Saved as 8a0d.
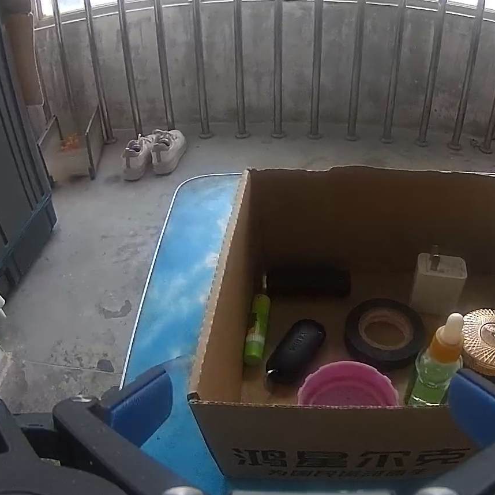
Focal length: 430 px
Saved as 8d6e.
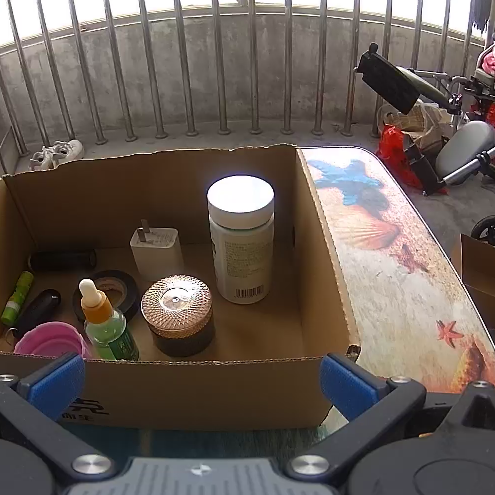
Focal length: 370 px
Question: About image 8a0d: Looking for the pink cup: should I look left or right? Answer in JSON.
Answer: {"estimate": "right"}

